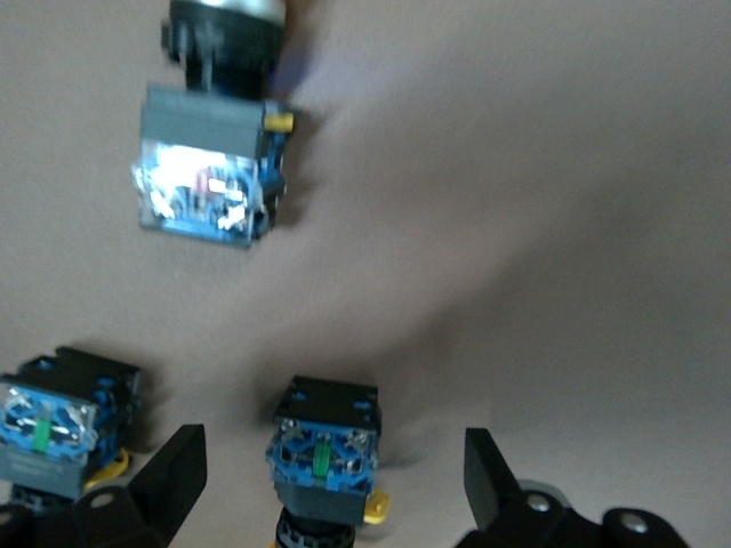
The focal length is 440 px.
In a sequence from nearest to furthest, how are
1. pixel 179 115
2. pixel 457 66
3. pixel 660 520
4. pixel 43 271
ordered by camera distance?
pixel 660 520, pixel 179 115, pixel 457 66, pixel 43 271

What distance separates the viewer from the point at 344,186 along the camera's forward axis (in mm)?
150

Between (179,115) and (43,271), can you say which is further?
(43,271)

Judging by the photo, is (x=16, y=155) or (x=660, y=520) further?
(x=16, y=155)

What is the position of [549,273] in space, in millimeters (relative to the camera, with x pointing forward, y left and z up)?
(153, -63, 1)

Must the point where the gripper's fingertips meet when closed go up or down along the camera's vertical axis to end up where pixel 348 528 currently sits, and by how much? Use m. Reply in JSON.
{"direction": "down", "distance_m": 0.031}

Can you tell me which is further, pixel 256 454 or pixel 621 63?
pixel 256 454

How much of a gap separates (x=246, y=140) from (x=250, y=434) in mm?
117

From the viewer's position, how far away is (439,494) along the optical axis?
179 mm

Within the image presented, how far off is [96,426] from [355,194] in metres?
0.12

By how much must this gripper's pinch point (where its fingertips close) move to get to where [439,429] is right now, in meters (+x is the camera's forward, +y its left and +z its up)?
(0.008, -0.038, 0.000)

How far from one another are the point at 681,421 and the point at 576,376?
44mm

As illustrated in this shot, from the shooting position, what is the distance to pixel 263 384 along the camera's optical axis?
171 millimetres

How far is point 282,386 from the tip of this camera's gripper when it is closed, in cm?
2.9

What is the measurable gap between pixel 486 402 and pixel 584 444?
4.2 cm

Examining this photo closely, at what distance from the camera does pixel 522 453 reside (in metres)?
0.17

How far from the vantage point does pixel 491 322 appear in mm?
159

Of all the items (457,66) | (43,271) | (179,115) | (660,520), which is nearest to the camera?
(660,520)

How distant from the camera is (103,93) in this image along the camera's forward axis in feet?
0.48

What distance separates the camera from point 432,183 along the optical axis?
14.8cm

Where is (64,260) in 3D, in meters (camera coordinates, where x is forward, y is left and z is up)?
(0.163, 0.113, 0.006)

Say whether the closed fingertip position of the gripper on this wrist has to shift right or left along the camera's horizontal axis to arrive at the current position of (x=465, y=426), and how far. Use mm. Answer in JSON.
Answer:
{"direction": "right", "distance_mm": 48}

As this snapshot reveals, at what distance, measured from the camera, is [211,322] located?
16.6 centimetres

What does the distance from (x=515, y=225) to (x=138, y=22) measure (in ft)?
0.46

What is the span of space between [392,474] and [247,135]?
0.14m

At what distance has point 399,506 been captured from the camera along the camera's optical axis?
182 mm

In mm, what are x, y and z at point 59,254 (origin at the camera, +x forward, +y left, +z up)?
(162, 114, 8)
